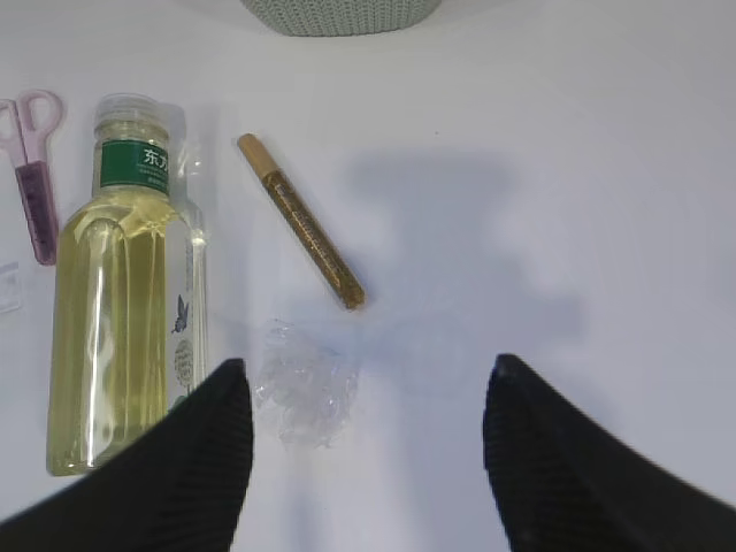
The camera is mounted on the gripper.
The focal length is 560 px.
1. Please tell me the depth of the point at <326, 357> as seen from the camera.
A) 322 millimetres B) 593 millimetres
A) 322 millimetres
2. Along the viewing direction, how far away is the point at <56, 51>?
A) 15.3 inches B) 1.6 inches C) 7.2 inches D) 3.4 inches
A) 15.3 inches
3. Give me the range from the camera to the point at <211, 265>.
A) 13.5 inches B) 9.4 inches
A) 13.5 inches
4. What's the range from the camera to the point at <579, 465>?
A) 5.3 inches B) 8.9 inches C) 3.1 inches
C) 3.1 inches
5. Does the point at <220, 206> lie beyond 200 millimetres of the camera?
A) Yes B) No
A) Yes
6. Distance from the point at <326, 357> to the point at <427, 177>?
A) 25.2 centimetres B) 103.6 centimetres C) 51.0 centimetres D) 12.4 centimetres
D) 12.4 centimetres
